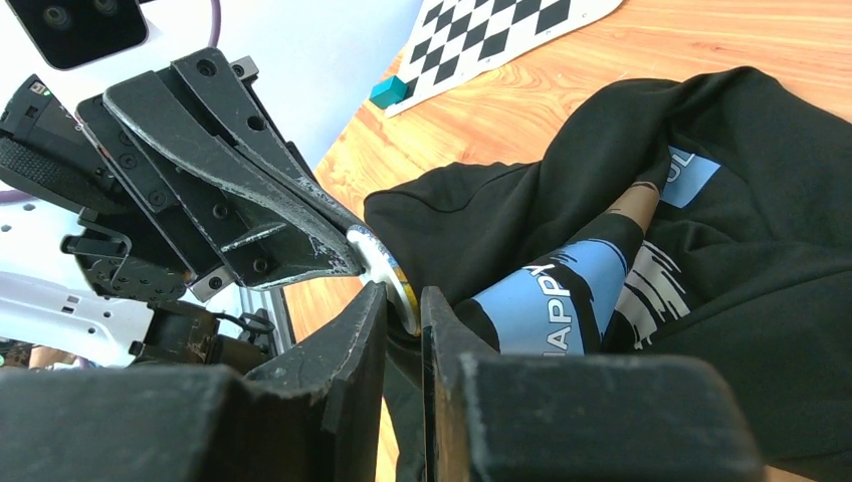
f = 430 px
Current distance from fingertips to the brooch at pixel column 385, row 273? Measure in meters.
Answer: approximately 0.010 meters
